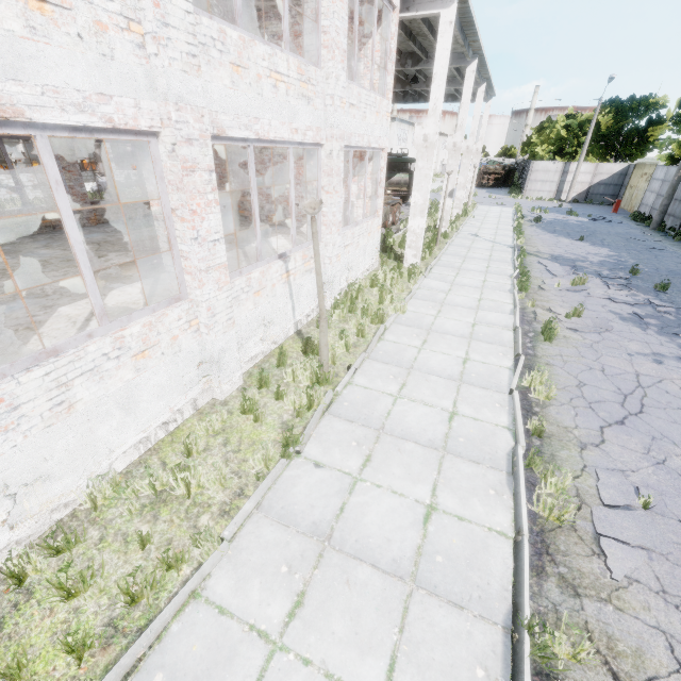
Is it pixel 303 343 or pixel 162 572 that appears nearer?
pixel 162 572

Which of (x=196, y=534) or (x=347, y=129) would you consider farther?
(x=347, y=129)

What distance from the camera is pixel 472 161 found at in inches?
1102

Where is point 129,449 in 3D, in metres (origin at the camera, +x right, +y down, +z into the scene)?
(-2.95, 1.52, 4.75)

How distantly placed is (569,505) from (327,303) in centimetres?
699

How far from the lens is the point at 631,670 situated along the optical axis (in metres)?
3.02

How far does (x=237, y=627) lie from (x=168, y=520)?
151 centimetres

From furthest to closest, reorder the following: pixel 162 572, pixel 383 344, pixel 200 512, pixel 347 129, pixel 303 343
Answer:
pixel 347 129 > pixel 383 344 > pixel 303 343 > pixel 200 512 > pixel 162 572

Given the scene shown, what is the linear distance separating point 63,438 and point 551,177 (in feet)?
147

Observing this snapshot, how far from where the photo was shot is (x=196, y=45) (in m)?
4.11

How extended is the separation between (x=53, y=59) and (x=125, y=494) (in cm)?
473

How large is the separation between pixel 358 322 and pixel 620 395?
5.55 meters

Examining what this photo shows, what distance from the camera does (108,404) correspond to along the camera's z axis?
4.31 meters

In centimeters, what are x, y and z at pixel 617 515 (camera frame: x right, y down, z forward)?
(349, 221, 429)

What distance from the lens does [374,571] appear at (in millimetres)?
3668

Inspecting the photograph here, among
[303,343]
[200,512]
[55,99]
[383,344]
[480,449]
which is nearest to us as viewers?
[55,99]

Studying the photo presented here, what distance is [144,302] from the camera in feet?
22.3

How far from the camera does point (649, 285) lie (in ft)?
40.8

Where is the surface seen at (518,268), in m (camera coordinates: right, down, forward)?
(7.00, -2.82, 13.38)

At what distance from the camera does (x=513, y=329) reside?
8.88m

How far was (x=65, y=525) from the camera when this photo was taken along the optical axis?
4020 millimetres

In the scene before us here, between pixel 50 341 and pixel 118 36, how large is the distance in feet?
14.2
